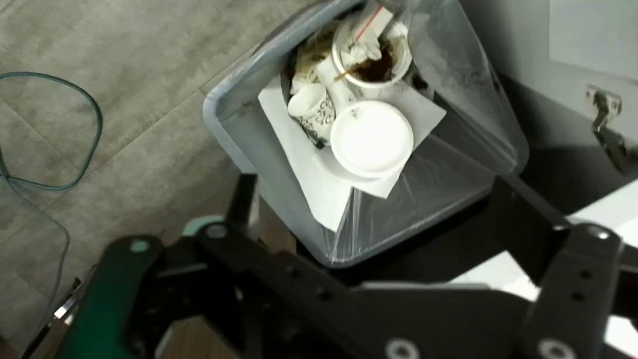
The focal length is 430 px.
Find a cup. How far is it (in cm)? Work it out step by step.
Position in the image: (311, 109)
Edge pixels: (299, 91), (330, 129)
Apparent size = sqrt((330 - 299)^2 + (129 - 91)^2) = 49 px
Real size: about 9.9 cm
Depth = focal length * real size / apparent size = 430 * 9.9 / 49 = 86.9 cm
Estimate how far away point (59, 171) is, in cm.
129.4
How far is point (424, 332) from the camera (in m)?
0.077
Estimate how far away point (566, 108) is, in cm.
57.2
